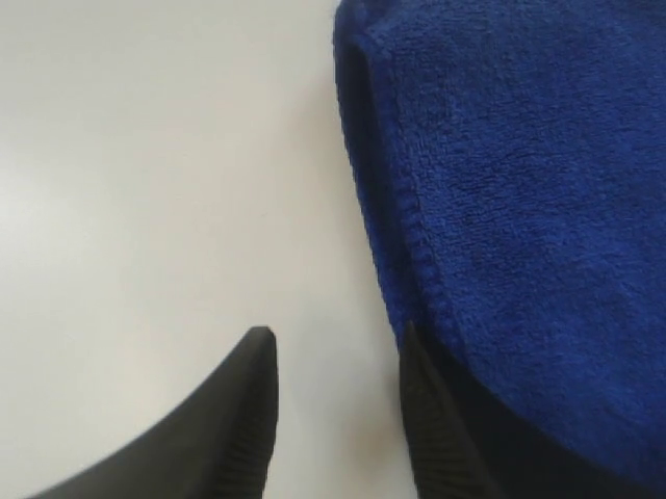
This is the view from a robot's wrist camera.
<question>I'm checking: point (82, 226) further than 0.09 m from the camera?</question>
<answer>Yes</answer>
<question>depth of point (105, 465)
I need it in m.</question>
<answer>0.067 m or so.</answer>
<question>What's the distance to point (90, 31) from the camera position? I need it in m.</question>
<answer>Maybe 0.180 m.</answer>
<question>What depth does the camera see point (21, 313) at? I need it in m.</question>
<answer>Point (21, 313) sits about 0.156 m away.</answer>
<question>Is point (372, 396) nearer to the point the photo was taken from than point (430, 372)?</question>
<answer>No</answer>
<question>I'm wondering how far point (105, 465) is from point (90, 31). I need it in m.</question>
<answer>Around 0.159 m.</answer>
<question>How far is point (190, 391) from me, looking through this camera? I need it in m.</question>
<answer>0.087 m.</answer>
